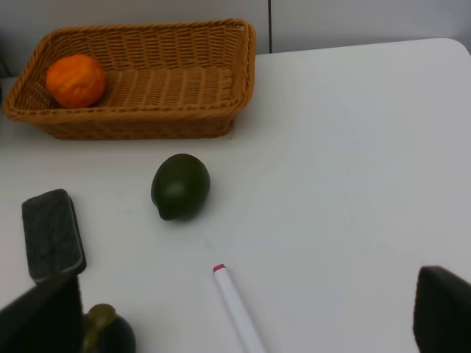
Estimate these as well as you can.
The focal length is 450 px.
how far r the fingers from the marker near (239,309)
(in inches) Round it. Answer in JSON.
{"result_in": 11}
